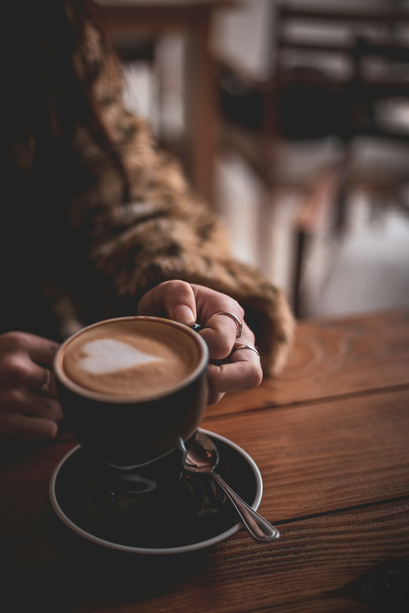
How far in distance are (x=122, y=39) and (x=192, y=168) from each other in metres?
0.80

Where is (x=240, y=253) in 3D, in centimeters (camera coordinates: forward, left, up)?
(254, -18, 27)

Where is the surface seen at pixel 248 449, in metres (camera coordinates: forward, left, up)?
(0.50, -0.04, -0.14)

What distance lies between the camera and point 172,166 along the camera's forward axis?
3.12ft

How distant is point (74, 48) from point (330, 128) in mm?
1540

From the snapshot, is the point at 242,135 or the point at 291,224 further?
the point at 242,135

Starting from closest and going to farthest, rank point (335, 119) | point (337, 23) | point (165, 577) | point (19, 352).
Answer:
point (165, 577), point (19, 352), point (335, 119), point (337, 23)

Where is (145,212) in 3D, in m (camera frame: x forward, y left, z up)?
(0.78, 0.09, 0.14)

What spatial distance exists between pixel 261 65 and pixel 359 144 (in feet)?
9.21

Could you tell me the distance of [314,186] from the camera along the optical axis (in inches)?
64.6

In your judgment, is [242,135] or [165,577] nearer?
[165,577]

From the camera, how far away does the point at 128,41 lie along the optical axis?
254 cm

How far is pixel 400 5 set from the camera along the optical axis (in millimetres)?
4258

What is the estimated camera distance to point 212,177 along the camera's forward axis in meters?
2.48

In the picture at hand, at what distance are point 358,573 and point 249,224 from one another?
2.68m

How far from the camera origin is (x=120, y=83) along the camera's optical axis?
0.87 meters

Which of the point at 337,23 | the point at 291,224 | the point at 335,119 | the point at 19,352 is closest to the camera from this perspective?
the point at 19,352

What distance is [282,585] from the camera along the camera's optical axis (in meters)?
0.36

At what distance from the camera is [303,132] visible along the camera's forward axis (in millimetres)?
2070

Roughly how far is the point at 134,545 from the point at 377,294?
1349mm

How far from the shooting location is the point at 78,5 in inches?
29.1

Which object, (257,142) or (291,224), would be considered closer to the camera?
(291,224)

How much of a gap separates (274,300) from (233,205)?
2751 mm
